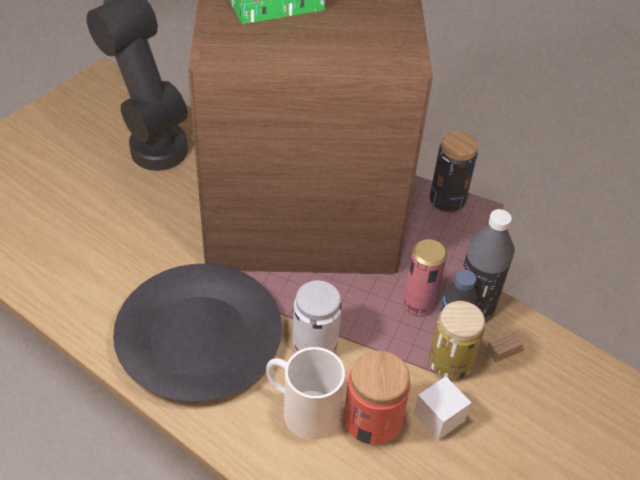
<question>What's the camera's distance to the bottle at pixel 490,261 in m? Digits only.</question>
<answer>1.28</answer>
<question>Based on this photo, what's the distance between the bottle at pixel 490,261 and the spot at pixel 222,301 in m? Digits only.</question>
<answer>0.43</answer>
<question>Estimate how far from the lens the jar at pixel 456,340 is. Answer in m. Digits only.</question>
<answer>1.25</answer>
<question>Along the viewing direction, how far away is the spot at pixel 244,467 in m? Digits only.</question>
<answer>1.22</answer>
<question>The jar at pixel 456,340 and the spot at pixel 244,467: distance in m? Digits only.</question>
<answer>0.35</answer>
<question>Which is nearer to us in this shot, the spot at pixel 577,226 or the plate at pixel 197,332?</question>
<answer>plate at pixel 197,332</answer>
<question>Is the mug at pixel 310,380 less than 0.61 meters from the camera? Reply YES or NO.</question>
<answer>NO</answer>
<question>Estimate the true distance between the mug at pixel 310,380 and the plate at pixel 197,332. Answer in m. Digits only.</question>
<answer>0.20</answer>
